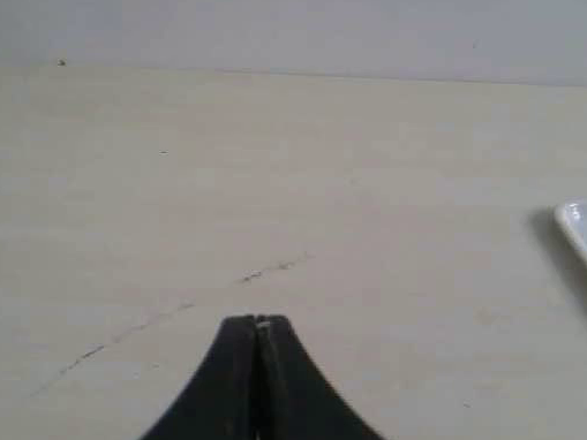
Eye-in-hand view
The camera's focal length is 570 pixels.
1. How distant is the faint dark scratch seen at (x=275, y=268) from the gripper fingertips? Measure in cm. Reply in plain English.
The distance separating the faint dark scratch seen at (x=275, y=268) from the fingertips is 26.8 centimetres.
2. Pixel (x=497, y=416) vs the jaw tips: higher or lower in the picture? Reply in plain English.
In the picture, pixel (x=497, y=416) appears lower than the jaw tips.
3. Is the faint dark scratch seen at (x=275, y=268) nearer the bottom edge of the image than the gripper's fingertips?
No.
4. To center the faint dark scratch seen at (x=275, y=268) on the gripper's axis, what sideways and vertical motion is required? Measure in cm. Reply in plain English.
The sideways and vertical offset from the gripper's axis to the faint dark scratch seen at (x=275, y=268) is 1.6 centimetres right and 10.3 centimetres down.
